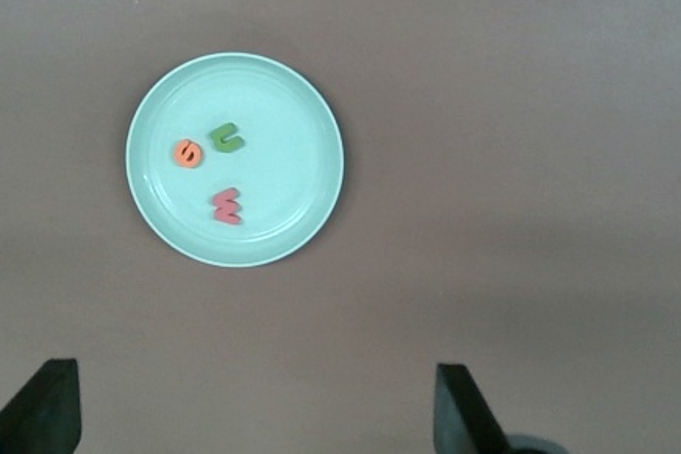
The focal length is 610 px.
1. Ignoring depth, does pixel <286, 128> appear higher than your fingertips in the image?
yes
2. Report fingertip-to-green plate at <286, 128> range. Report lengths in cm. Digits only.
41.1
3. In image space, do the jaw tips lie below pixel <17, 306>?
yes
